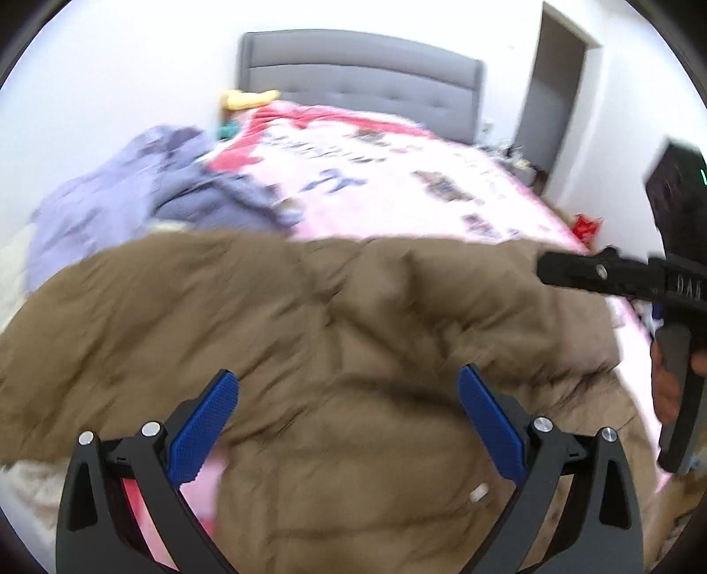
Work out how far the large brown padded coat located at x=309, y=309 is from the camera's viewpoint. Measure in centimetres. Reply in plain English. Answer: Somewhere near 25.9 centimeters.
How much distance lies between the spot at pixel x=134, y=201 and the spot at pixel x=513, y=153, point to point? Measure in centimetres. Reply in plain English. Answer: roughly 200.6 centimeters
Estimate depth: the spot at pixel x=364, y=304. Measure in centimetres. Reply in plain English. Answer: Looks like 27.4 centimeters.
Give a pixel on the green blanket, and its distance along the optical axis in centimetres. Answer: The camera can't see the green blanket from here.
Range to the grey headboard located at x=354, y=66? Measure in centimetres. Reply in plain English. Answer: The camera is 115.4 centimeters from the grey headboard located at x=354, y=66.
